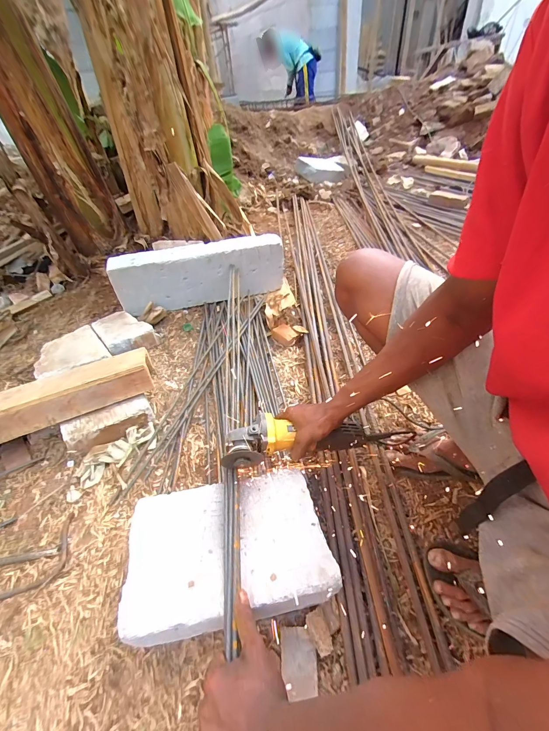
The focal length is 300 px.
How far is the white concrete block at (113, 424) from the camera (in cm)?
76.2
